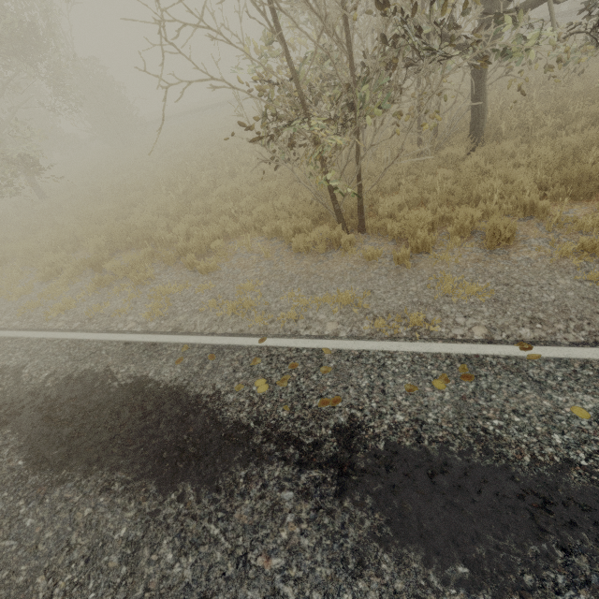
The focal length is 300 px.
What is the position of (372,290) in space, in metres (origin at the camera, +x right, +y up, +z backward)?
(1.23, 0.15, -5.09)

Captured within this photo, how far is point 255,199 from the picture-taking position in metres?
8.88

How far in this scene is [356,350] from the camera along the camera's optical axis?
4.03 meters

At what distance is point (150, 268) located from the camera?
7.59 m

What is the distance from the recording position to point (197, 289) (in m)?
6.20

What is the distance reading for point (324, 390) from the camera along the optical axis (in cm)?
364

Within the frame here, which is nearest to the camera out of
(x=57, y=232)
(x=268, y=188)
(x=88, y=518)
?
(x=88, y=518)

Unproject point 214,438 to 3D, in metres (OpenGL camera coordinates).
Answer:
(-0.98, -1.61, -3.46)

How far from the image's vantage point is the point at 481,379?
332 centimetres

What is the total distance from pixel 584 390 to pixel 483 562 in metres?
1.98

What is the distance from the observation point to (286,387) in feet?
12.5

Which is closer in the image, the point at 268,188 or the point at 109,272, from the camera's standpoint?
the point at 109,272

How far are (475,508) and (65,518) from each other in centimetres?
399

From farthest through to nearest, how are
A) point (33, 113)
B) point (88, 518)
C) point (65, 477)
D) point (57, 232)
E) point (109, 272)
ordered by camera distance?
point (33, 113), point (57, 232), point (109, 272), point (65, 477), point (88, 518)

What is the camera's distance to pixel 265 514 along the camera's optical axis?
2.76m

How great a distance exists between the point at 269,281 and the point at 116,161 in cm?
1799

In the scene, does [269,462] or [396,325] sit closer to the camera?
[269,462]

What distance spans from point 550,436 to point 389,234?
4208mm

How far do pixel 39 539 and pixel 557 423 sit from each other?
5.21m

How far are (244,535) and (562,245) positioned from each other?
587 cm

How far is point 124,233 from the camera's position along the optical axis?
8.90m

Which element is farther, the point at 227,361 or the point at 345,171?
the point at 345,171

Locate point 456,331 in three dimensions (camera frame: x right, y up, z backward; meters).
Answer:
(2.12, -0.44, -4.05)
